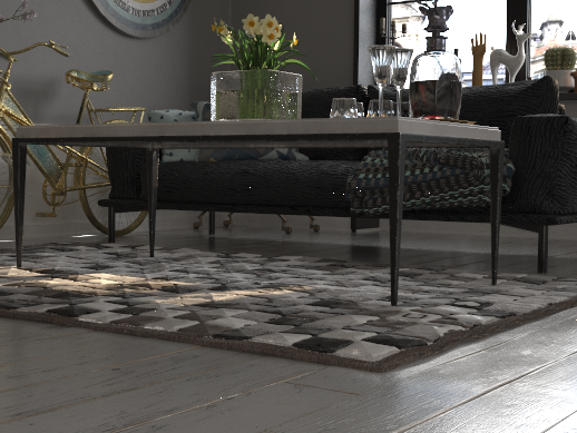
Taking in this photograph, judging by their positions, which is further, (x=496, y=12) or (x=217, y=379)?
(x=496, y=12)

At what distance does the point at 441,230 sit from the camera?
5961 mm

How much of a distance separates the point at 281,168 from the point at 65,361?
2540mm

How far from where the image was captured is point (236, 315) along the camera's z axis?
2.30m

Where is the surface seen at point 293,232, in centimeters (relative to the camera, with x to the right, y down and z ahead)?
(3, 9, 589)

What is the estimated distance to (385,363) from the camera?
184 cm

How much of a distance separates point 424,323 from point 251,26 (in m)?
1.28

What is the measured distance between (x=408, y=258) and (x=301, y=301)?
1.65 m

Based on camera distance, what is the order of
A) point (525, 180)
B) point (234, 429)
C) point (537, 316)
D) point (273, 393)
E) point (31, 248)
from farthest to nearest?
point (31, 248)
point (525, 180)
point (537, 316)
point (273, 393)
point (234, 429)

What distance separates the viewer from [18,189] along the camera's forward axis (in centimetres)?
330

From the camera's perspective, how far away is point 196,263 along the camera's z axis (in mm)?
3668

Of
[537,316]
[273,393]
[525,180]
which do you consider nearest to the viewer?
[273,393]

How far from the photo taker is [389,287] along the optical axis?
301 cm

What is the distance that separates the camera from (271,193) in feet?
13.9

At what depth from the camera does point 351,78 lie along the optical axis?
5.96 metres

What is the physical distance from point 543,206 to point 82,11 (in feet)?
9.31

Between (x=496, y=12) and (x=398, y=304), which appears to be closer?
(x=398, y=304)

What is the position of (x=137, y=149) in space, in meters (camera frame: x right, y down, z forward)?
(-0.74, -0.33, 4.76)

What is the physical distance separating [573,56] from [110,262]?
2.98m

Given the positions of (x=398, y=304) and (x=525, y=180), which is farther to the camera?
(x=525, y=180)

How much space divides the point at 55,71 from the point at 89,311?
3070 millimetres

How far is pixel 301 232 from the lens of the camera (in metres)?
5.89

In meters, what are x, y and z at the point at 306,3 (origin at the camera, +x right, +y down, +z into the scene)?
(0.11, -1.32, 6.11)
